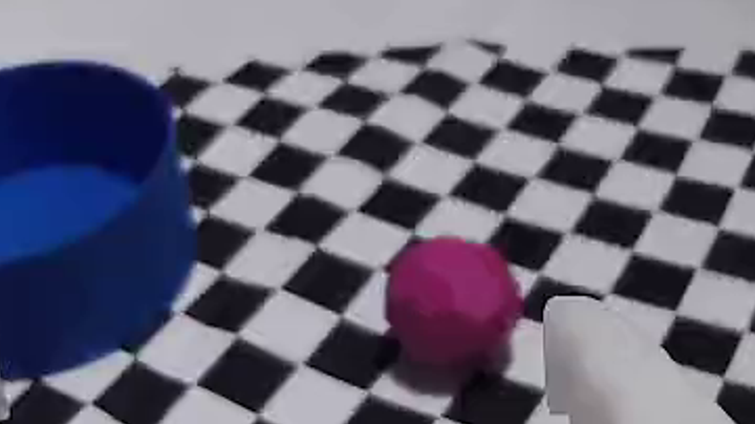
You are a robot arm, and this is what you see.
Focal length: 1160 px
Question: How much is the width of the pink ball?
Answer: My estimate is 1.3 inches.

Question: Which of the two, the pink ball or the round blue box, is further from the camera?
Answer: The round blue box sits farther back.

